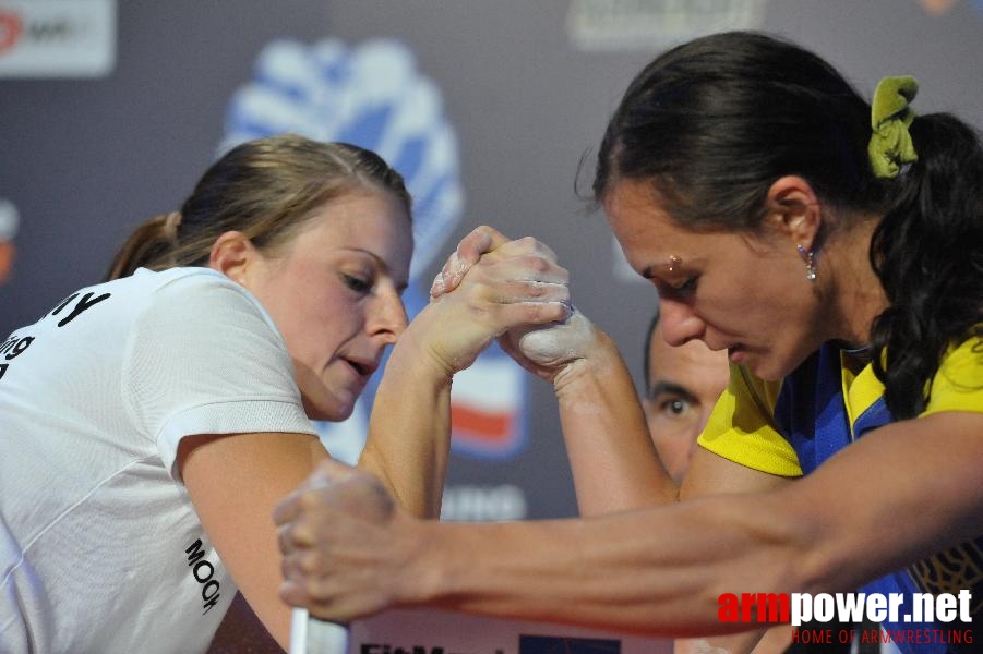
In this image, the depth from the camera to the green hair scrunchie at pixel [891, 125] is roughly 1.58m.
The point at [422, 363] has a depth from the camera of 1.70m.
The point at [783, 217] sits 1.56m from the camera.
